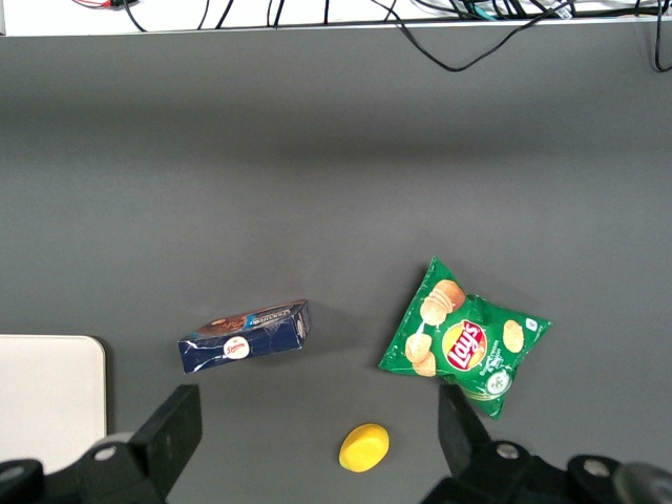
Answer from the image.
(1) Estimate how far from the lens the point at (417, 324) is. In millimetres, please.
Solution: 580 mm or so.
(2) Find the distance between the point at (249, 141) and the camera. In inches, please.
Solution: 24.3 in.
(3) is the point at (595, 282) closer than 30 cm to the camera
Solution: no
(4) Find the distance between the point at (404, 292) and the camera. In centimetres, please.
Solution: It's roughly 62.3 cm from the lens.
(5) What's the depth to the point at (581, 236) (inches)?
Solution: Roughly 24.5 in from the viewpoint.
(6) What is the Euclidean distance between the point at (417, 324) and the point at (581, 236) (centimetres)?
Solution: Roughly 28.3 cm in a straight line.
